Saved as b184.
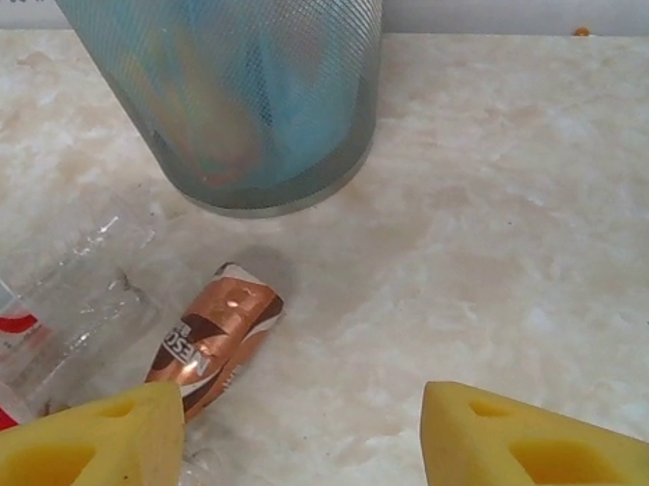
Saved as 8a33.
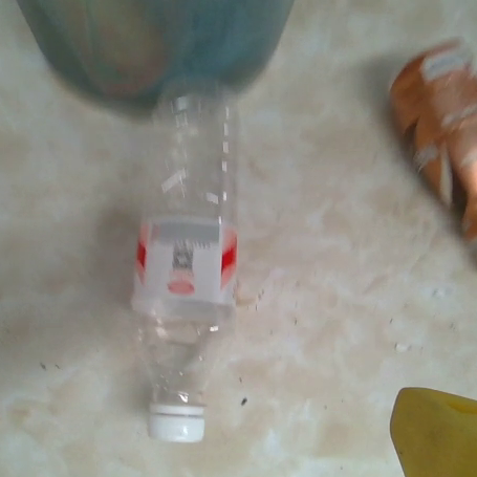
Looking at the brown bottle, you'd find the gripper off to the left in this shot.
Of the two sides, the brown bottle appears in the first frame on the left.
